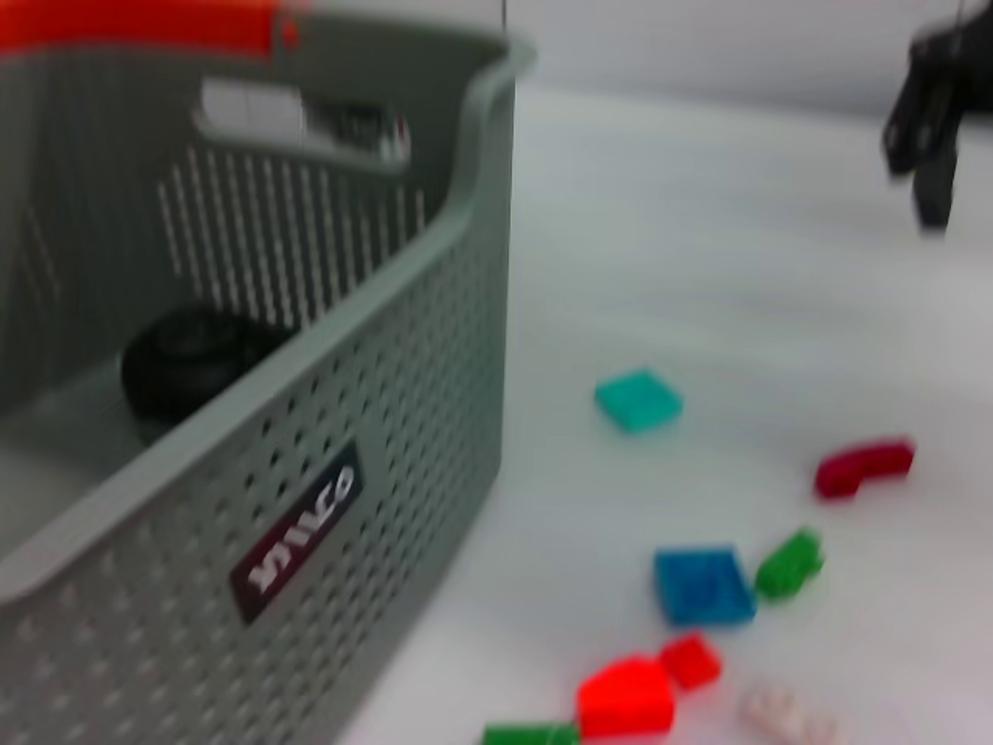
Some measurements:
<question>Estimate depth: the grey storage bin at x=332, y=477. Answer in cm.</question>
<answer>26.6 cm</answer>
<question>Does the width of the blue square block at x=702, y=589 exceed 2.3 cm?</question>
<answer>yes</answer>
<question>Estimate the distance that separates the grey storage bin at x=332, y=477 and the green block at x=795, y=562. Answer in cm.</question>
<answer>19.5 cm</answer>
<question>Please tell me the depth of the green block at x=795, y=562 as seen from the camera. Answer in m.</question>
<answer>0.366 m</answer>
